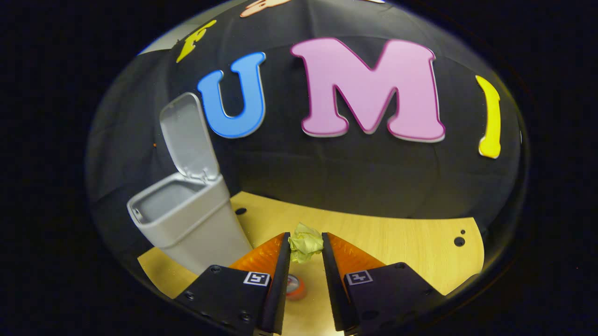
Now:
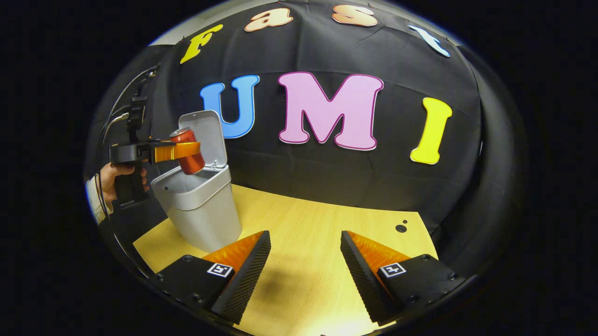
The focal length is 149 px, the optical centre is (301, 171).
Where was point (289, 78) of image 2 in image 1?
[307, 47]
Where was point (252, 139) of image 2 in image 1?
[264, 135]
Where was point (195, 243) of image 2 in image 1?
[194, 277]
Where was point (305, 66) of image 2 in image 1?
[325, 33]
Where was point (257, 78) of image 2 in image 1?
[262, 55]
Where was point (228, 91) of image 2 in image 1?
[228, 78]
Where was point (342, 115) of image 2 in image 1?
[394, 89]
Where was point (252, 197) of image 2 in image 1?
[273, 211]
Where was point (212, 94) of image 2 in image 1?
[210, 86]
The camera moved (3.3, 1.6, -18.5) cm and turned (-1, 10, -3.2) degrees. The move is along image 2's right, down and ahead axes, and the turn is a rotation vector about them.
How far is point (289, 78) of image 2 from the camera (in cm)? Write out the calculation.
Same point in image 1: (307, 47)
Lens distortion: too large to triangulate
Depth ≈ 40.5 cm
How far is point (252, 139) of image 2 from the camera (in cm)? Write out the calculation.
Same point in image 1: (264, 135)
Lens distortion: too large to triangulate
Depth ≈ 58.7 cm
